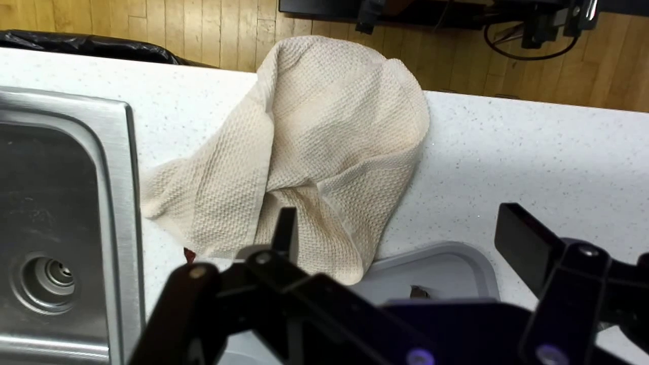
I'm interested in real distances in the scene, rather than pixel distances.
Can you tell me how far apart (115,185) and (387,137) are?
0.310 meters

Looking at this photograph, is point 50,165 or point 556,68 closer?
point 50,165

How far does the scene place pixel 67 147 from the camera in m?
0.437

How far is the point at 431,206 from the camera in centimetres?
42.6

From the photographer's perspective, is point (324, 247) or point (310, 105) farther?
point (324, 247)

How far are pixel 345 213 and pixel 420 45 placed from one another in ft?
3.153

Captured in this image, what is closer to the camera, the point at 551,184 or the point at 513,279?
the point at 551,184

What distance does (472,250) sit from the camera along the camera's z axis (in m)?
0.422

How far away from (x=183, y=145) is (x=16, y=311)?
48.5 cm

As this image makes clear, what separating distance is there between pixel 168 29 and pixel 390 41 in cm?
71.3

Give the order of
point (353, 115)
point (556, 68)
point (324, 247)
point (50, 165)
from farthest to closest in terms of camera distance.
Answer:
point (556, 68)
point (50, 165)
point (324, 247)
point (353, 115)

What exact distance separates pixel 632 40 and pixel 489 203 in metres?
1.195

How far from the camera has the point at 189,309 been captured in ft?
0.297

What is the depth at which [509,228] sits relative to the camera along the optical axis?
14.9 centimetres

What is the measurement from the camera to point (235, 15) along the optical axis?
46.14 inches

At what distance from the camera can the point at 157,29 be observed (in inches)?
46.71

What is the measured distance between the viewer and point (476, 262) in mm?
424

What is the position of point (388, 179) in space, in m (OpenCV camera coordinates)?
(0.065, 0.001, 0.397)

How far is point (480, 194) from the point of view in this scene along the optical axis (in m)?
0.421

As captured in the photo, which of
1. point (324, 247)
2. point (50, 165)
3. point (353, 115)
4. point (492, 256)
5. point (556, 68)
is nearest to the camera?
point (353, 115)

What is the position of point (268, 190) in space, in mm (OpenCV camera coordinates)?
(-61, 12, 383)

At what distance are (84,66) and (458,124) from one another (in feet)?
1.313

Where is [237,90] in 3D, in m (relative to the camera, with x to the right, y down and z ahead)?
(-0.095, -0.092, 0.391)
